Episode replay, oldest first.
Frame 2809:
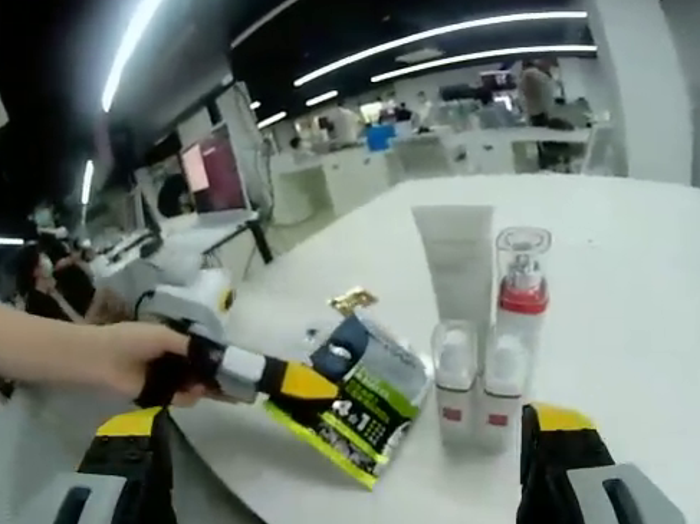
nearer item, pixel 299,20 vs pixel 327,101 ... pixel 299,20
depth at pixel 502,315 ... 0.20 m
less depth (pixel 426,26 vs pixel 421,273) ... pixel 421,273
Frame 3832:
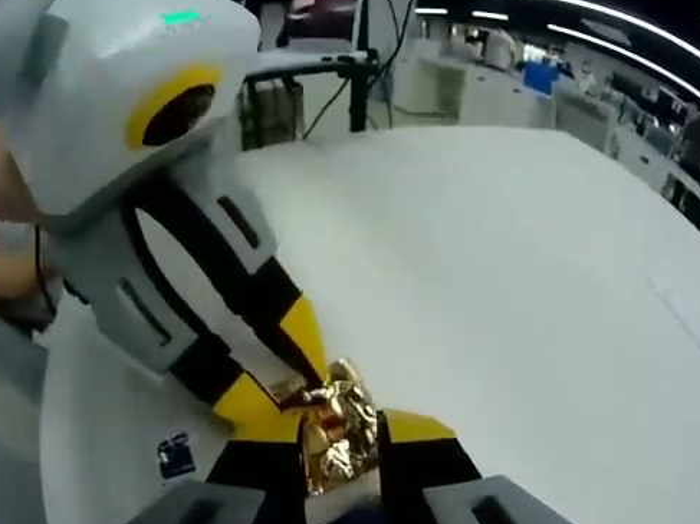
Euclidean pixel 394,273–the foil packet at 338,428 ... 0.12 m
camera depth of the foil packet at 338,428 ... 0.14 m
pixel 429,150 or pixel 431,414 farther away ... pixel 429,150
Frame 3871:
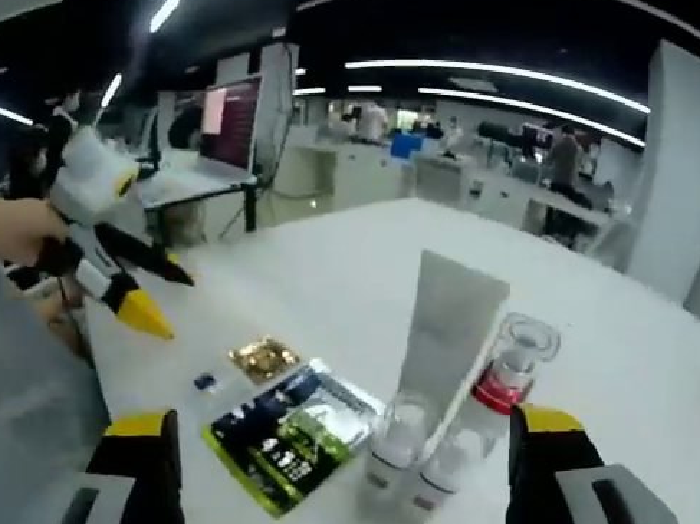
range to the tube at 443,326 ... 0.18 m
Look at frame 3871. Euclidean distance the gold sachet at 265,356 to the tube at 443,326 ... 0.24 m
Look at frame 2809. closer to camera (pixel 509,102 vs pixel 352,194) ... pixel 352,194
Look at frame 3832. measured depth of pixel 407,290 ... 0.21 m
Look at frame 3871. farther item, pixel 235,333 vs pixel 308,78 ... pixel 308,78
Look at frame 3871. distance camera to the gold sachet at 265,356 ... 0.34 m
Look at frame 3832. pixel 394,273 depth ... 0.23 m
